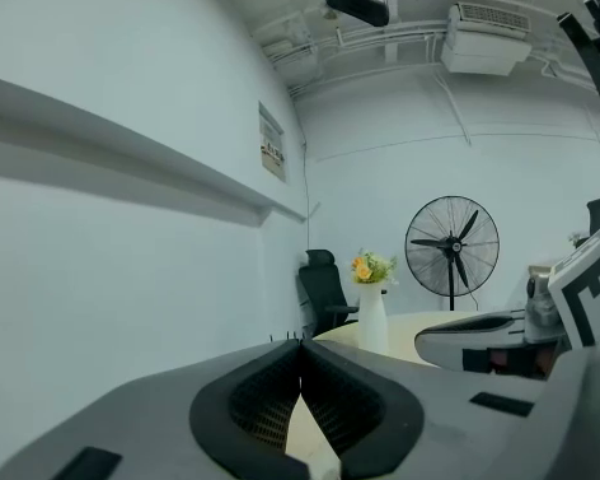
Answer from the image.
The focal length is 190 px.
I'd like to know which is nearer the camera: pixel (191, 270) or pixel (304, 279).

Looks like pixel (191, 270).

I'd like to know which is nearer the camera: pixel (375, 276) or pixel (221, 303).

Looks like pixel (375, 276).

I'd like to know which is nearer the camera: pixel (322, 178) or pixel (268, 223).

Looks like pixel (268, 223).

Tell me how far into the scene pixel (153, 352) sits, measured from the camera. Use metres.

0.514 m, roughly.

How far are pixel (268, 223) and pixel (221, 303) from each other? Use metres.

It's about 0.658 m.

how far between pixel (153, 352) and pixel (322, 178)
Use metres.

About 2.029 m.

